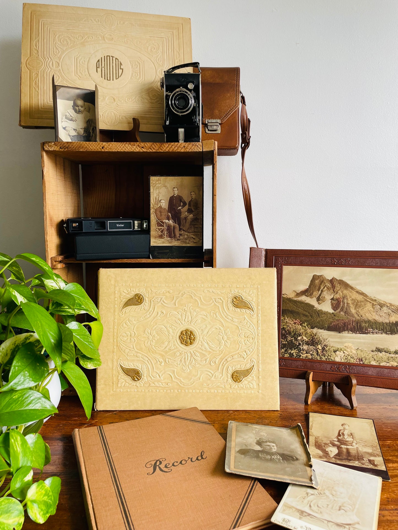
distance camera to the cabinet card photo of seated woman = 0.670 m
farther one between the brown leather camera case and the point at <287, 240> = The point at <287, 240>
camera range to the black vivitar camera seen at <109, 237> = 0.851 m
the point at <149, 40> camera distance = 0.917 m
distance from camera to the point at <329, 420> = 0.723 m
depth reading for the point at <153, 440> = 0.656 m
